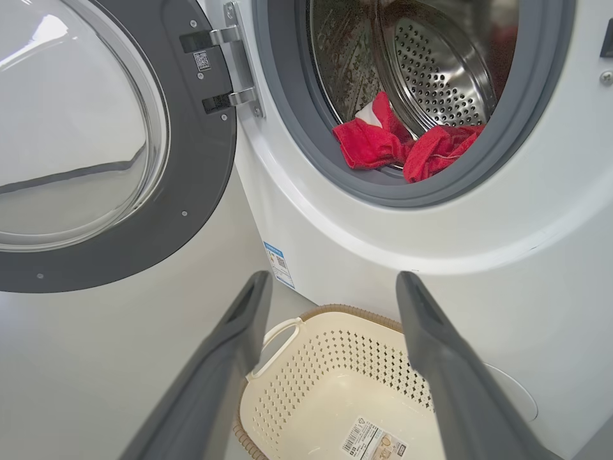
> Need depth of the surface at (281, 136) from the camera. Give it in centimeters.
Looks like 42.6 cm.
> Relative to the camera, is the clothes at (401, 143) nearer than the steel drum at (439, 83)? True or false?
True.
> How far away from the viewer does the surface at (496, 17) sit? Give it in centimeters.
Somewhere near 44.0 cm.
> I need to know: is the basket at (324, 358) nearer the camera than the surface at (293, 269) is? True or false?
True.
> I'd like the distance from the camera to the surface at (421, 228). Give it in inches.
13.1 in from the camera.
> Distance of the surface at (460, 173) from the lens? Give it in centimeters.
It's roughly 26.4 cm from the lens.
